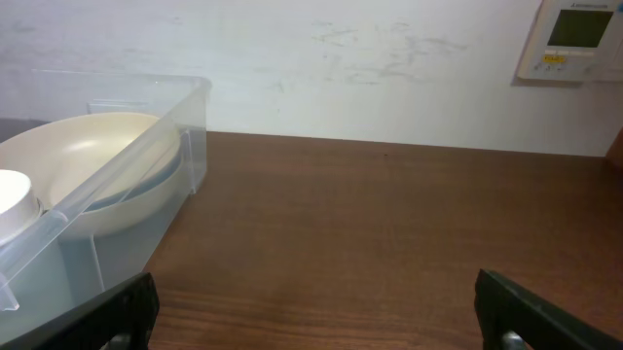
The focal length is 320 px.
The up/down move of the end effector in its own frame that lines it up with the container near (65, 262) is 6 centimeters down.
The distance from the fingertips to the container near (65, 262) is 19 centimeters.
